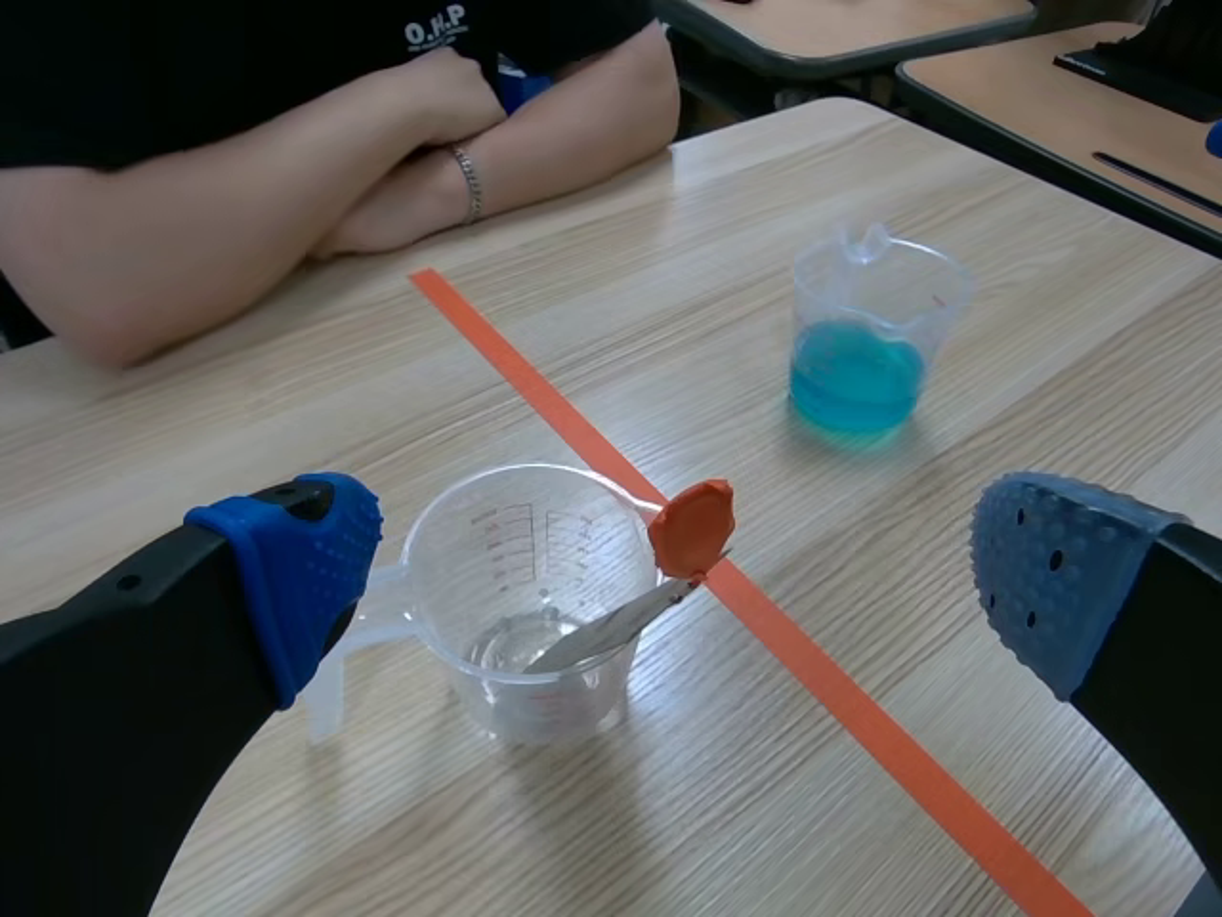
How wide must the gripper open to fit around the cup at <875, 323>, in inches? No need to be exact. 3
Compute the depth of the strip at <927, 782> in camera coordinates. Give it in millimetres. 307
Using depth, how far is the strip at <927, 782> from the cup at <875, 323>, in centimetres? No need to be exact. 21
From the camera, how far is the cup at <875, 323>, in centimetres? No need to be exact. 38
